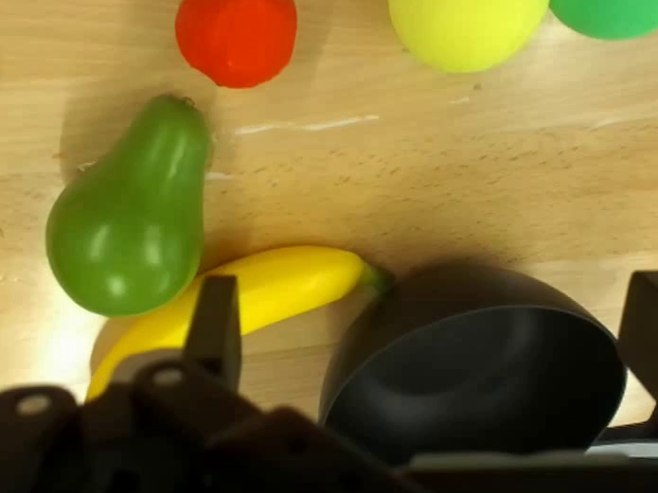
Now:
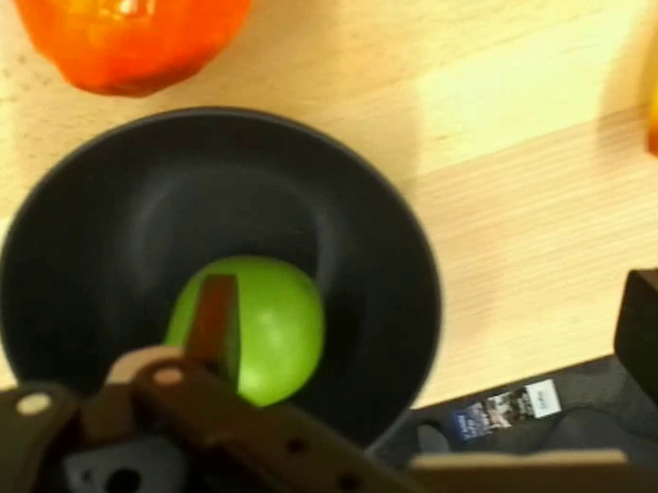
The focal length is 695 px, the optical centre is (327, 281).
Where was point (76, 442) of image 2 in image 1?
on the gripper
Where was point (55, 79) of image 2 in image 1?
out of view
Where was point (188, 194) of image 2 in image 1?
out of view
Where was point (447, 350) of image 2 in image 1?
out of view
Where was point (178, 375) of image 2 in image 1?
on the gripper
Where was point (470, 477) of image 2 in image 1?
on the gripper
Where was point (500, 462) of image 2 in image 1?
on the gripper
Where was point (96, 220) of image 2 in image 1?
out of view
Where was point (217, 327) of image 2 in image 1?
on the gripper
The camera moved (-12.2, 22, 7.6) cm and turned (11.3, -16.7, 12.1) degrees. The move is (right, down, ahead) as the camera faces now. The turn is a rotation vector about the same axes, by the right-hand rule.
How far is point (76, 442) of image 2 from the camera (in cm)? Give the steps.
In image 1: it moves with the camera, so can't triangulate
Depth: about 10.4 cm
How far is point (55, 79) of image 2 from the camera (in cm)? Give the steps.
In image 1: out of view, so can't triangulate
Depth: about 29.6 cm
